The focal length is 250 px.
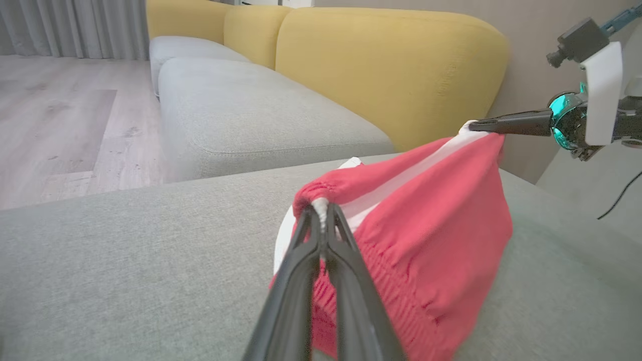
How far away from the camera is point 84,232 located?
0.677 ft

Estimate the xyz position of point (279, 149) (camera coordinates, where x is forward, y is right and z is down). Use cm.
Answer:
(52.7, -9.0, -9.2)

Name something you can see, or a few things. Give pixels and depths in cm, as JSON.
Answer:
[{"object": "yellow sofa backrest", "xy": [390, 65], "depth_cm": 75.5}]

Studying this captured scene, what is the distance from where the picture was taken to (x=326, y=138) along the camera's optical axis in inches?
23.56

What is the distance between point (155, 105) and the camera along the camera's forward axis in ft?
4.99

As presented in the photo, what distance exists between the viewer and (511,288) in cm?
22.9

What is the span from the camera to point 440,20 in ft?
2.12

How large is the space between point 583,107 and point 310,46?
43.26 inches

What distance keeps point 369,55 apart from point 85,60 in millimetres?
2948

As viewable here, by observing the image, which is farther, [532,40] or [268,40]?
[268,40]

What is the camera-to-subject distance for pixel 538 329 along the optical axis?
0.20m

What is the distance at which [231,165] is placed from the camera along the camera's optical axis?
1.560 feet

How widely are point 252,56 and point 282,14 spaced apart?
0.39m

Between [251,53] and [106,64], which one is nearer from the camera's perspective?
[251,53]

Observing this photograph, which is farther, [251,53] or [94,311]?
[251,53]

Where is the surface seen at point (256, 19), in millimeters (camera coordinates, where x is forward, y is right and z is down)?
(1543, -420, -1108)

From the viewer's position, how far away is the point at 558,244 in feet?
1.03

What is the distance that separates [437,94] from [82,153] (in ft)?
4.33
